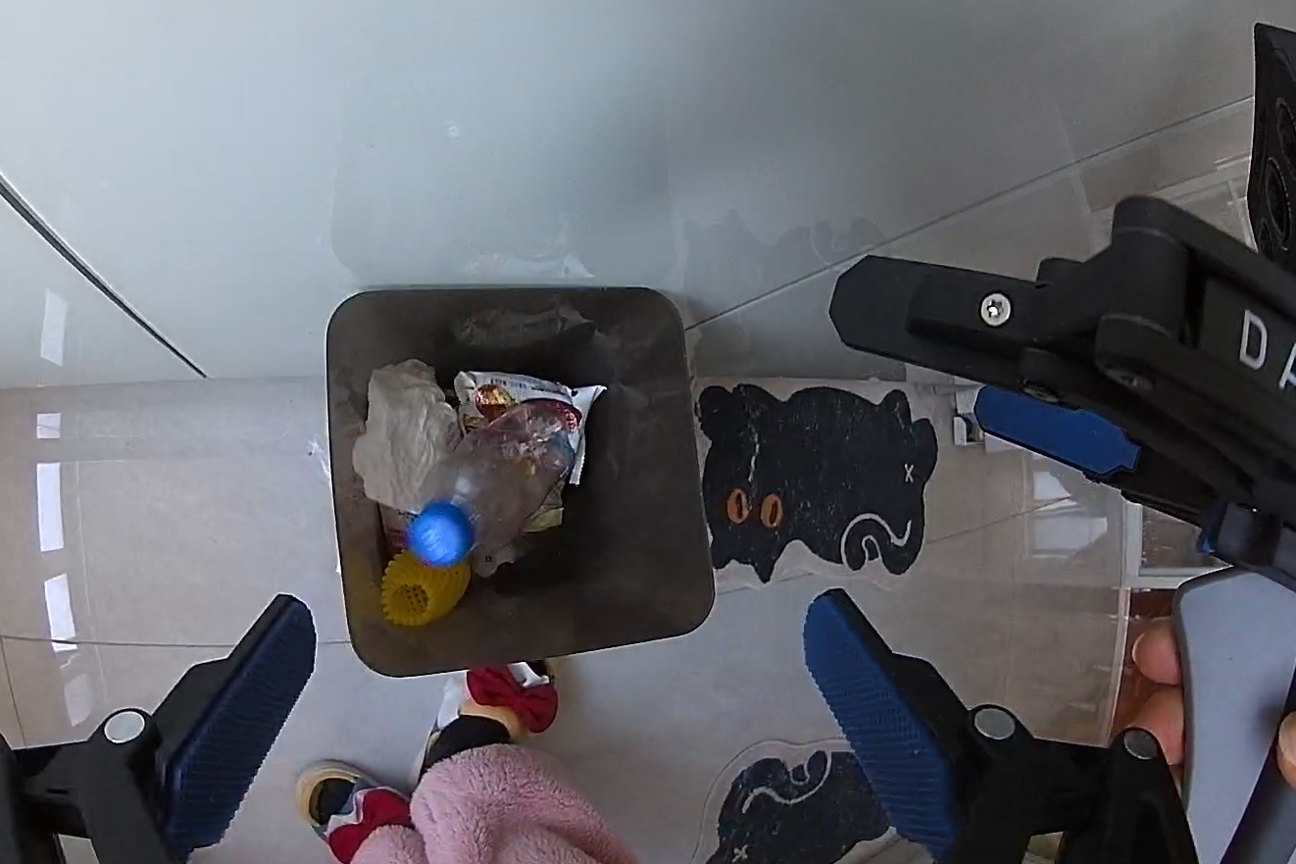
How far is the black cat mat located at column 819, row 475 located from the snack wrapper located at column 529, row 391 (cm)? 60.5
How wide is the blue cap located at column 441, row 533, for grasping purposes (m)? 0.036
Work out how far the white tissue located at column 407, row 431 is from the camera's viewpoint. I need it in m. 0.333
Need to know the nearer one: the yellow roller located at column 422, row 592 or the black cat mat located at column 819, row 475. yellow roller
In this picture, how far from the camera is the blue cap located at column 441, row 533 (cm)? 29.1
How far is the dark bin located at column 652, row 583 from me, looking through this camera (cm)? 36.3
